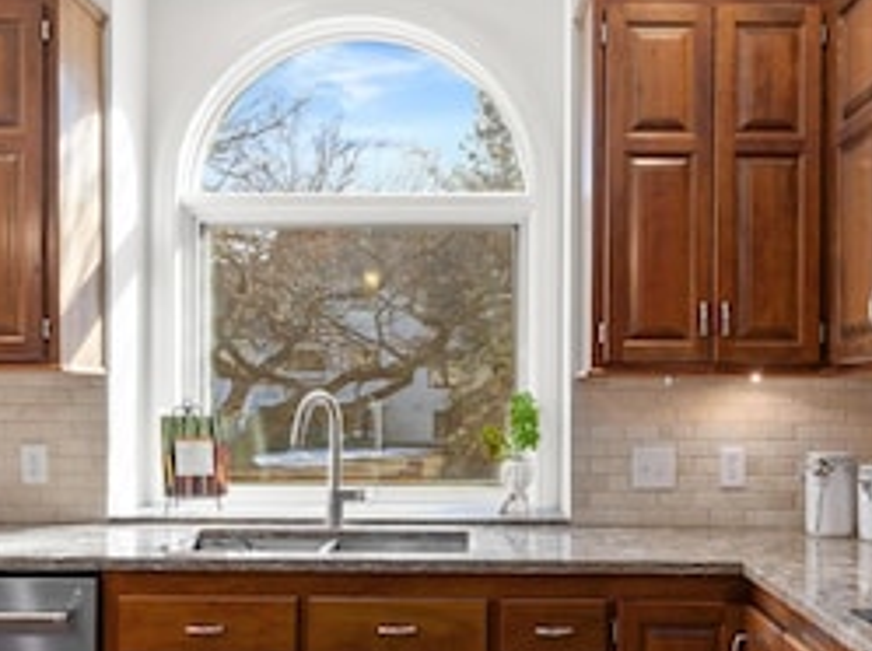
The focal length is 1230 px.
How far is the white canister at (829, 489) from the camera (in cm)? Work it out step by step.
Opposite edges: (830, 451), (828, 538)
True span ≈ 24.1 cm
Apparent span = sqrt((830 - 828)^2 + (538 - 451)^2) = 87 px
Distance = focal length * true span / apparent span = 1230 * 24.1 / 87 = 340.7 cm
